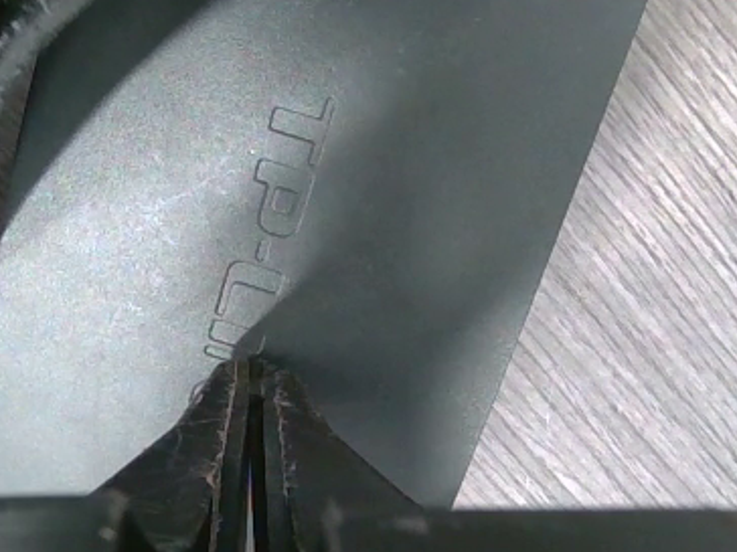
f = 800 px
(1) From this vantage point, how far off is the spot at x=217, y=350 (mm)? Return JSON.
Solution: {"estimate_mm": 150}
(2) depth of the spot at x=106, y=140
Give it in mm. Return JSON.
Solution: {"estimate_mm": 142}
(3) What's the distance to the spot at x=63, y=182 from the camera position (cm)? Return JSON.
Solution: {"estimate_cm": 14.3}
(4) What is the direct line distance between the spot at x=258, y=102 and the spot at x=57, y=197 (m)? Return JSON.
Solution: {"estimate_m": 0.042}
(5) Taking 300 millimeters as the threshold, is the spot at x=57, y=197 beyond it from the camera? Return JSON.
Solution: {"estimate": false}
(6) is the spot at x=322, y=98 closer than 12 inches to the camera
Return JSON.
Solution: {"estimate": true}
